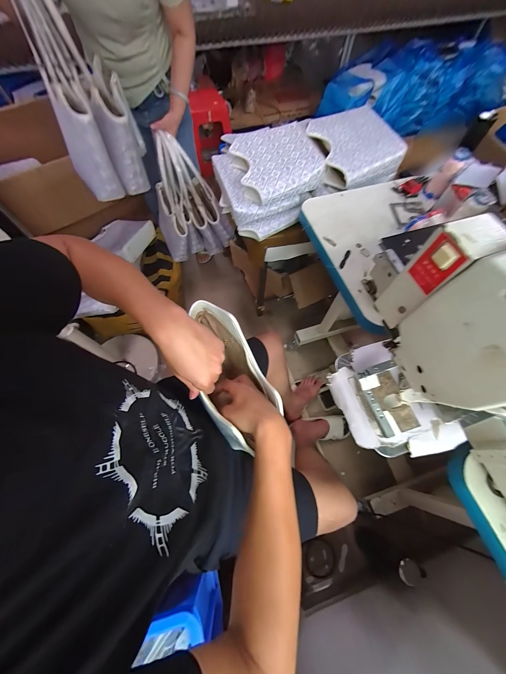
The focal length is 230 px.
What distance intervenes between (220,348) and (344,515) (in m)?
0.52

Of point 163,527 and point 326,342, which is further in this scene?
point 326,342

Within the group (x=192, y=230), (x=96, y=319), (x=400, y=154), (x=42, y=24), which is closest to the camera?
(x=42, y=24)

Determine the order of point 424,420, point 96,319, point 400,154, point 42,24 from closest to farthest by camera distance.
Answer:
point 424,420 < point 42,24 < point 400,154 < point 96,319

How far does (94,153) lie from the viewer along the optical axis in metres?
0.71

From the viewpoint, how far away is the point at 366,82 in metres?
1.82

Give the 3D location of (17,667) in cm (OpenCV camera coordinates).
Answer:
(-13.0, 18.3, 13.0)

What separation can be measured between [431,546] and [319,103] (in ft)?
9.66

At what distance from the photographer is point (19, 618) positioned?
137 millimetres

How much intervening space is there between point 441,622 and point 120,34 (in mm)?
1901

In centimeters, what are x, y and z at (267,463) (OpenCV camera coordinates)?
(1.9, 16.3, 30.2)

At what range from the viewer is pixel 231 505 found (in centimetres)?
50.8

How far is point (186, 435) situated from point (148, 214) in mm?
1395

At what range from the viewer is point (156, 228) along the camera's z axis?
4.341 feet

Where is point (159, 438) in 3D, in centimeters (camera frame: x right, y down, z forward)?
(-12.6, 13.8, 31.9)

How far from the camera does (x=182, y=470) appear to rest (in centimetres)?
34.8

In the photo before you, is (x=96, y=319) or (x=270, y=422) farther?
(x=96, y=319)

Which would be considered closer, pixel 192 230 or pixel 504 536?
pixel 504 536

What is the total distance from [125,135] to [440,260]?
89.5 centimetres

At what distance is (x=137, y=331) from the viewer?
4.026ft

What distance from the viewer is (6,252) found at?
0.914 feet

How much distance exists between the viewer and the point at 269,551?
0.857ft

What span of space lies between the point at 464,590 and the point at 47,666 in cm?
108.9
